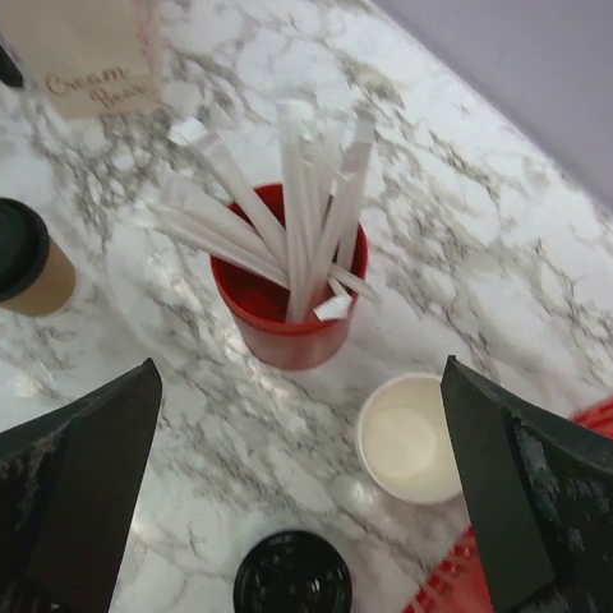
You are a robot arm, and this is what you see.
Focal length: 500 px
distance camera the black lid at [293, 574]
Answer: ~39.2 cm
Left or right of the claw is the black lid at [293, 574]?
Answer: Left
How far are the fingers' ends from the red cup?
Answer: ~27.3 cm
